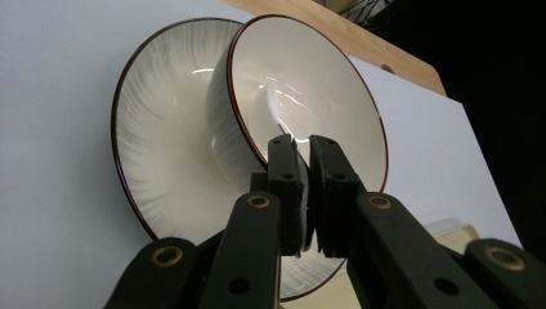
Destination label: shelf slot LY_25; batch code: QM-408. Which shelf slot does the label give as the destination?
Shelf slot LY_25
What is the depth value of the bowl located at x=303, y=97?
192 mm
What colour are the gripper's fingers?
Black
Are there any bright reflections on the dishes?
Yes, small bright glints of light show on their shiny surfaces.
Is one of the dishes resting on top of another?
Yes, it is.
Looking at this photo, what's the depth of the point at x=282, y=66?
179 mm
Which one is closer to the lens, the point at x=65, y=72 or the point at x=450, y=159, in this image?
the point at x=65, y=72
